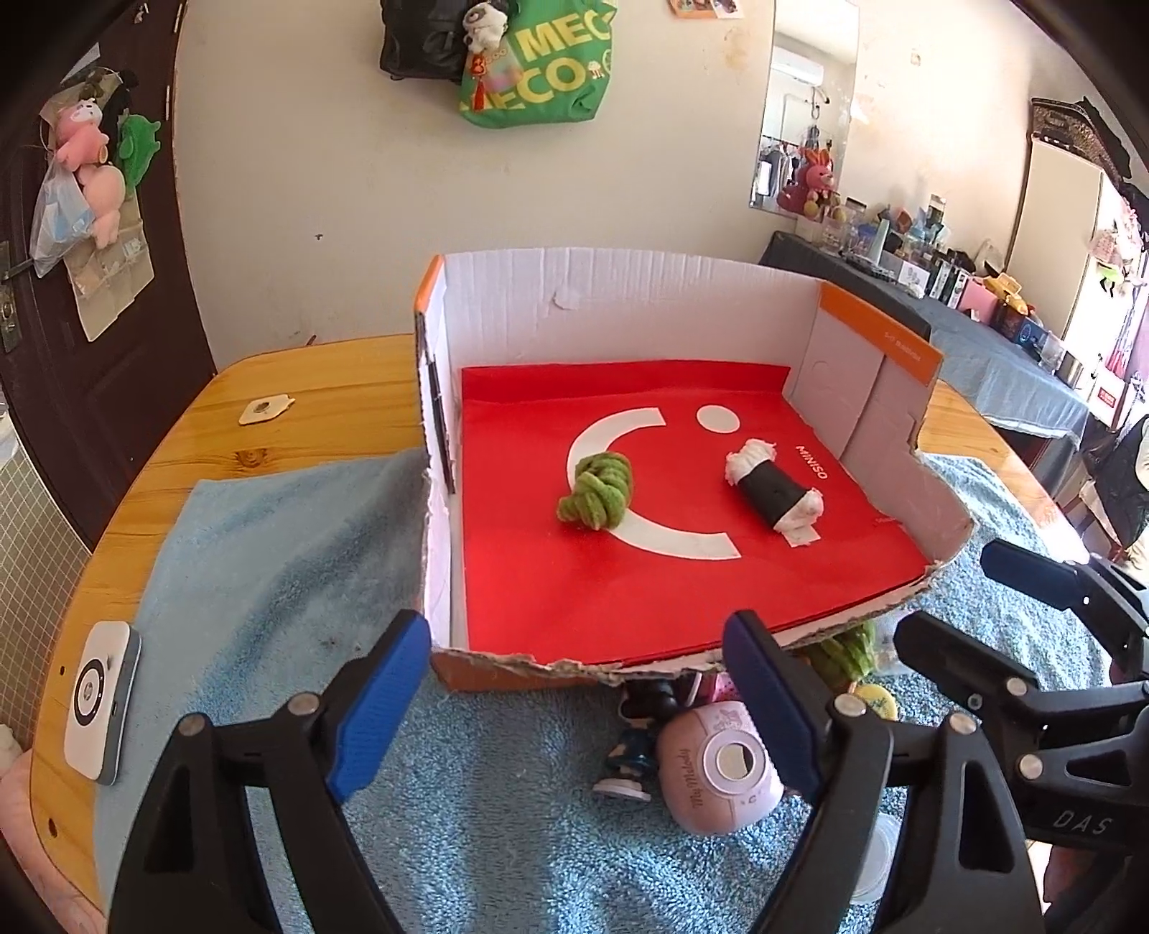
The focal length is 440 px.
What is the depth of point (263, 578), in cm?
18.7
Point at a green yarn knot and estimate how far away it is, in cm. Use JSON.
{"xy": [598, 493], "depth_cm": 20.6}
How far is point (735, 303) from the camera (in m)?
0.285
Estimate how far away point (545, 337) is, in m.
0.287
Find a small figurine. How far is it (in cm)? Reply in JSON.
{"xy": [633, 748], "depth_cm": 13.9}
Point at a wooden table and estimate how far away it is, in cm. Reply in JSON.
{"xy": [324, 389], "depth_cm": 33.4}
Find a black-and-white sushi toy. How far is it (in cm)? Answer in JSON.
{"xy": [774, 491], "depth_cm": 22.8}
